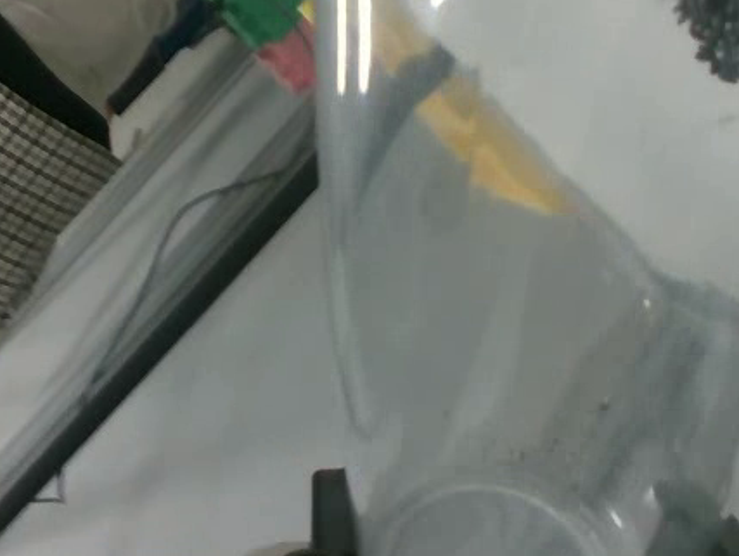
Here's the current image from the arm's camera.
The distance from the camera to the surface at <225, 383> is 4.7 feet.
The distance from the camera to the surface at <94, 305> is 6.7 feet.
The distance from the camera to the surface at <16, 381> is 6.6 feet.
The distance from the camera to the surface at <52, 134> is 4.2 feet.
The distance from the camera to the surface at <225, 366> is 4.8 feet.
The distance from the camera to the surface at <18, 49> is 4.2 feet.
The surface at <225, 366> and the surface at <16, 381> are 2.4 feet apart.
